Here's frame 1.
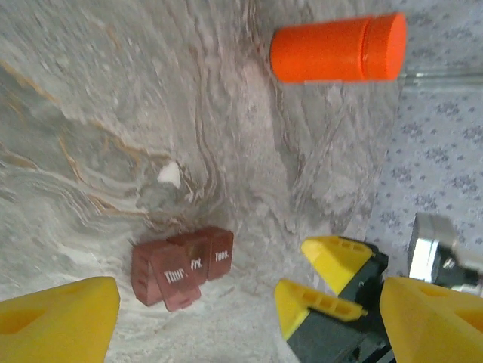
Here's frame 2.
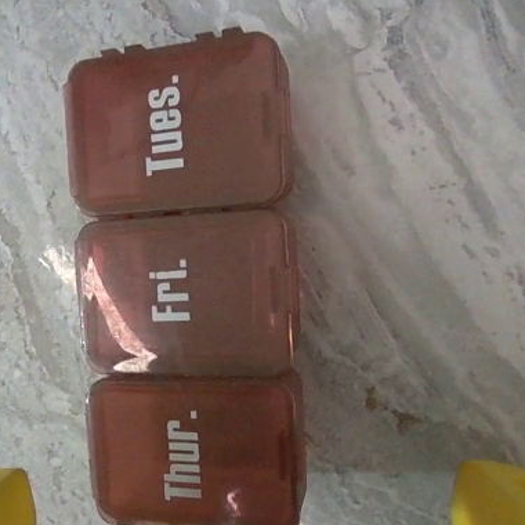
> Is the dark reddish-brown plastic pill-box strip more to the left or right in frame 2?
Left
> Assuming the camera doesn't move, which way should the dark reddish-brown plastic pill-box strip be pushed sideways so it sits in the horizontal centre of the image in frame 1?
Right
